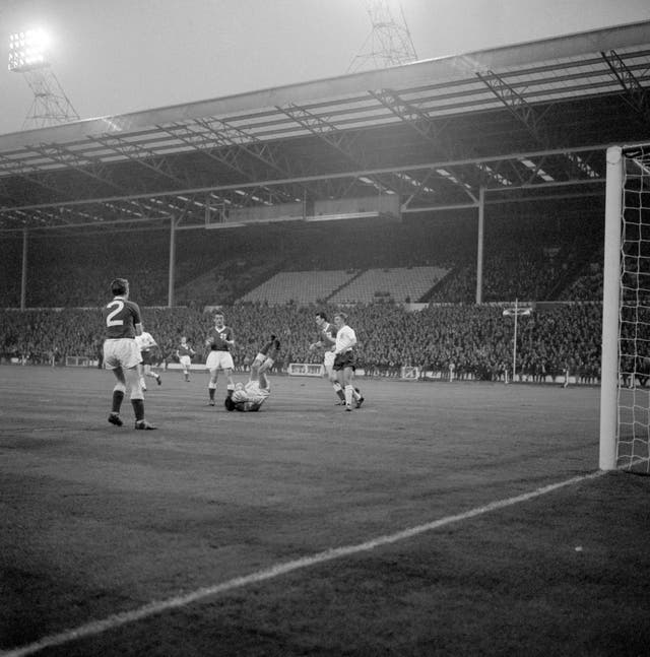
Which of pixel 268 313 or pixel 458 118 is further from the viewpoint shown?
pixel 268 313

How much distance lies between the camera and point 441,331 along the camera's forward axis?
35812 millimetres

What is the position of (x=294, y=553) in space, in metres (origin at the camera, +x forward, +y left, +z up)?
(4.10, 0.17, -1.22)

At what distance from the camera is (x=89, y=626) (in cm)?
304

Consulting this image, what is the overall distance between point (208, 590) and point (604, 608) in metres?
1.77

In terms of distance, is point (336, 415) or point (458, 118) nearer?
point (336, 415)

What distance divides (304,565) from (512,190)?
39.1 metres

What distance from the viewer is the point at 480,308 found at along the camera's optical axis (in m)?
36.8

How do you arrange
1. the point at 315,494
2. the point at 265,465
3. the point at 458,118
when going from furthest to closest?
the point at 458,118 > the point at 265,465 > the point at 315,494

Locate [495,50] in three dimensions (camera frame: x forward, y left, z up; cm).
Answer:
(2698, -607, 993)

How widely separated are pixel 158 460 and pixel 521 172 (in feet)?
117

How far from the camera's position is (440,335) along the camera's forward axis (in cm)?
3572

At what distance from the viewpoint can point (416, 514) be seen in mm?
5148

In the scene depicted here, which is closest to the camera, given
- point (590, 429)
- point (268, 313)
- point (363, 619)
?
point (363, 619)

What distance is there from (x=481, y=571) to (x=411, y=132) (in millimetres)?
33561

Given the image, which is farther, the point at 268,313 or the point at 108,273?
the point at 108,273

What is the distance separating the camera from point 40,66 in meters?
40.9

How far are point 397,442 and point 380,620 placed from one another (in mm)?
6386

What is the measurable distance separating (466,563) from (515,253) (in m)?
42.8

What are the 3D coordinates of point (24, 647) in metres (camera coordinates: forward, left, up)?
(2.85, 1.13, -1.20)

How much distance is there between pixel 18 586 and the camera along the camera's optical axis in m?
3.52

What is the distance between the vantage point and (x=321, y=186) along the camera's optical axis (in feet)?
140

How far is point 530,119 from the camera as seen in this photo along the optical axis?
32719mm
